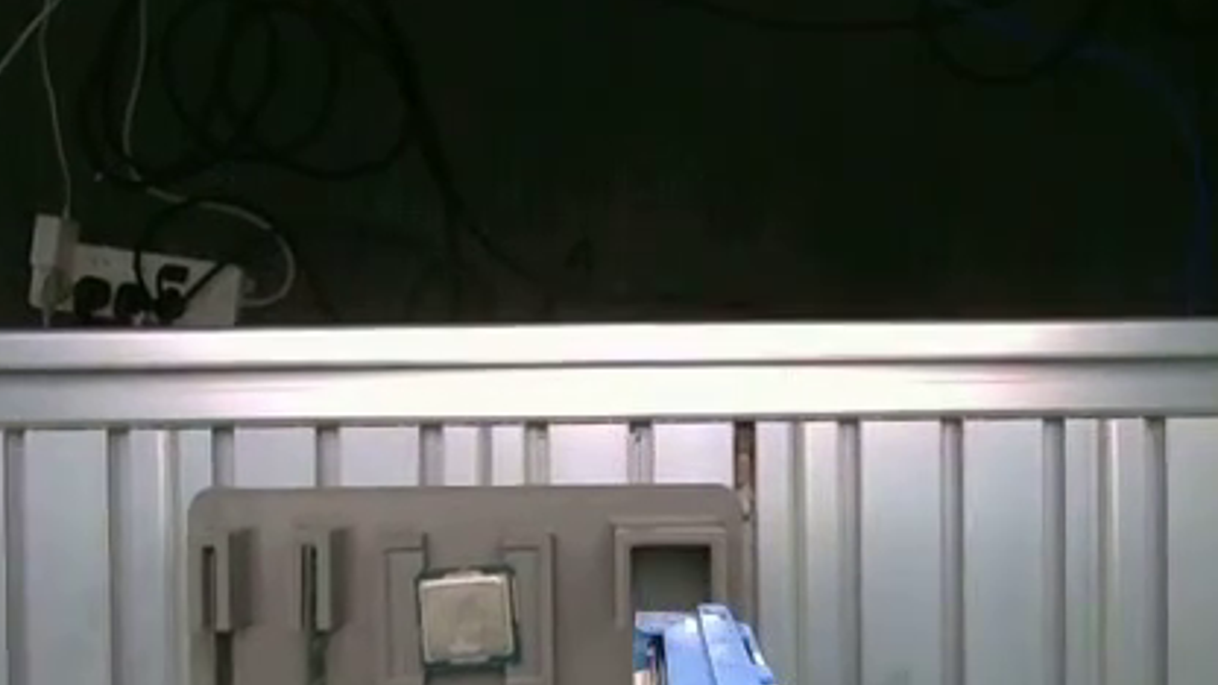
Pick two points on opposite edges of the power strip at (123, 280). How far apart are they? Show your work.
True size ≈ 22.4 cm
Endpoints: (30, 260), (239, 307)
Size in the image = √((239 - 30)² + (307 - 260)²) = 214 px
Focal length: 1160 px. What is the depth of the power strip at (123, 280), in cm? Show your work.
Distance from the camera = focal length × true size / size in the image = 1160 × 22.4 / 214 = 121.4 cm
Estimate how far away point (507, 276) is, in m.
1.276
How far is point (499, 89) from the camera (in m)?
1.274
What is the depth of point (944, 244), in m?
1.293
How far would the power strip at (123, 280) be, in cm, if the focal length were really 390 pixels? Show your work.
Distance from the camera = focal length × true size / size in the image = 390 × 22.4 / 214 = 40.8 cm
